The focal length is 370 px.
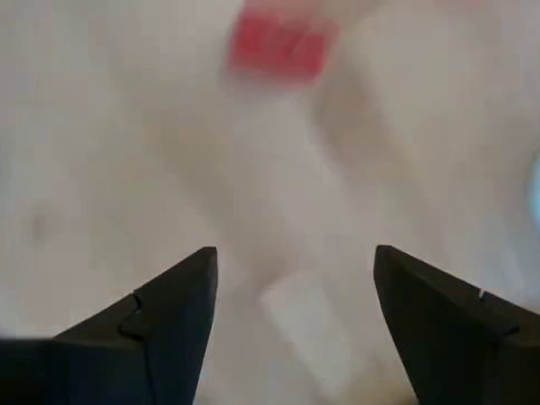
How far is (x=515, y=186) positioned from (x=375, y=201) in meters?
0.12

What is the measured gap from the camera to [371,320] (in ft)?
0.94

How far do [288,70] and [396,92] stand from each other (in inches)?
4.06

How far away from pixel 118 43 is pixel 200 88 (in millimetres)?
52

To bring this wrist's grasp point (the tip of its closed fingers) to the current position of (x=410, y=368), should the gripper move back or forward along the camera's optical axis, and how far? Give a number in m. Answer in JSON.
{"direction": "back", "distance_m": 0.022}

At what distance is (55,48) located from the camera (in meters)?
0.20

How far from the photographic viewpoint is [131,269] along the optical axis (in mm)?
243

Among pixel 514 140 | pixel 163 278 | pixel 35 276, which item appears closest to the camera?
pixel 163 278

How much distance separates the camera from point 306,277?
10.54 inches

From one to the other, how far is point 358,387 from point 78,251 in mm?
242

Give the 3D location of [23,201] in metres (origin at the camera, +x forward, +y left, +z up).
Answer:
(0.220, 0.152, 0.000)

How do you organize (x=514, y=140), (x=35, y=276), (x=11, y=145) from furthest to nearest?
(x=514, y=140), (x=35, y=276), (x=11, y=145)

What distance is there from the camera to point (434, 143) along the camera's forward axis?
259 mm

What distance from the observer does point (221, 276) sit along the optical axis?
0.26 metres

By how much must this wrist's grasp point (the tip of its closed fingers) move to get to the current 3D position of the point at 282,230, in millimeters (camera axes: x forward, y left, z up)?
(146, 0, -1)

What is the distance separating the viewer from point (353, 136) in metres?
0.25

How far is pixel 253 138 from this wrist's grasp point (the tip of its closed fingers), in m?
0.14

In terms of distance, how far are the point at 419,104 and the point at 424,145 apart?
29 mm

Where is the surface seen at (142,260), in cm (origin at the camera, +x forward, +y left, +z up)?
(24.3, 8.5, -3.9)

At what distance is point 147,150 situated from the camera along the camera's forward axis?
22.6 cm

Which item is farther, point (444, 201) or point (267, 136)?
point (444, 201)

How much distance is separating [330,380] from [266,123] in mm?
211

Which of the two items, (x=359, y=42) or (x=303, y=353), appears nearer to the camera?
(x=359, y=42)

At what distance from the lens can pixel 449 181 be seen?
0.882 ft

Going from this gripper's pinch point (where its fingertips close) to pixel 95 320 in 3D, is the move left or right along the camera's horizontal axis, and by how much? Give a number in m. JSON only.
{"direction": "left", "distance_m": 0.040}

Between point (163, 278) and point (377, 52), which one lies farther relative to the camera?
point (377, 52)

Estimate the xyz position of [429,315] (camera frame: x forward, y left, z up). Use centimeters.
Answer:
(7.7, -3.4, -2.4)
